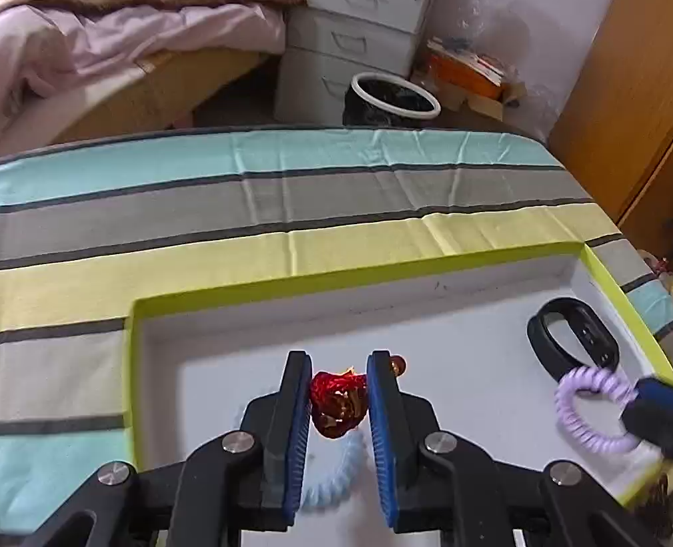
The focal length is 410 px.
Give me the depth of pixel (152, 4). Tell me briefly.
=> Close to 684 mm.
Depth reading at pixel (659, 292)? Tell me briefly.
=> 283 mm from the camera.
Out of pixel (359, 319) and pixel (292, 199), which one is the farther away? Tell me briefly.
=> It would be pixel (292, 199).
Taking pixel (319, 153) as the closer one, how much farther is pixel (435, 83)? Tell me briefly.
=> It's 937 mm farther away.
